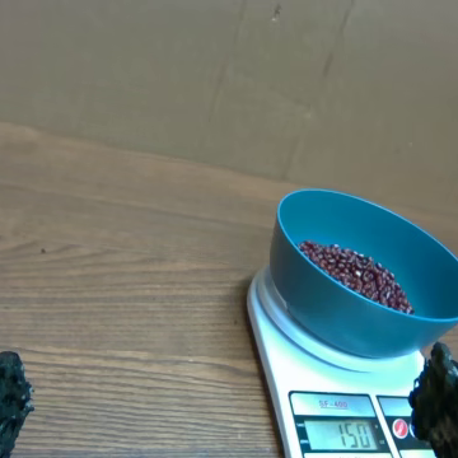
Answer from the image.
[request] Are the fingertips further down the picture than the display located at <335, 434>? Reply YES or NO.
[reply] NO.
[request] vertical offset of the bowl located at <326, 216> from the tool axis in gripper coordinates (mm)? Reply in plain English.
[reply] The gripper's vertical error to the bowl located at <326, 216>, expressed in its own frame, is 95 mm down.
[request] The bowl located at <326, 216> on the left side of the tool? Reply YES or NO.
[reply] NO
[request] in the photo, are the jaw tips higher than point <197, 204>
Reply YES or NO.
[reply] NO.
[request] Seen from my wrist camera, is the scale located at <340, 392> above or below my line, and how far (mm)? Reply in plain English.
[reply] Nudge it 168 mm down.
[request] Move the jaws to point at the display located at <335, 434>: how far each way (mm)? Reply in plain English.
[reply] 70 mm to the right and 171 mm down, roughly.
